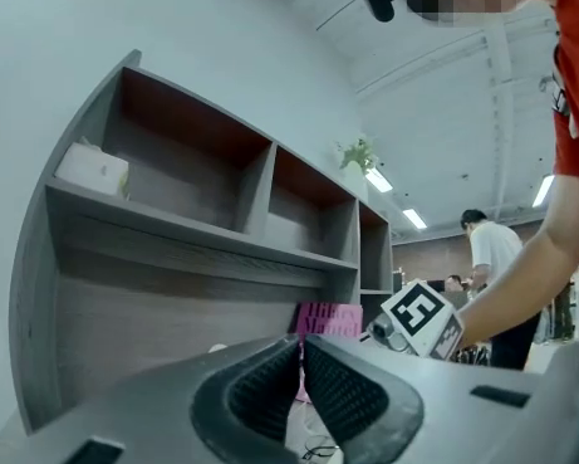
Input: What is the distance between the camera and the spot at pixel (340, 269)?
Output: 50.4 cm
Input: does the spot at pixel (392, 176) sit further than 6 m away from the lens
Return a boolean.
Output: false
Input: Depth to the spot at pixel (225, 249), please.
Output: 35.7 cm
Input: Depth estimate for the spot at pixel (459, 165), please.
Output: 236.7 cm
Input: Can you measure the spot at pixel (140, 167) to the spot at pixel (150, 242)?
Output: 14.6 cm
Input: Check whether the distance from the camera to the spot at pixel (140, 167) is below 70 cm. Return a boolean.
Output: true
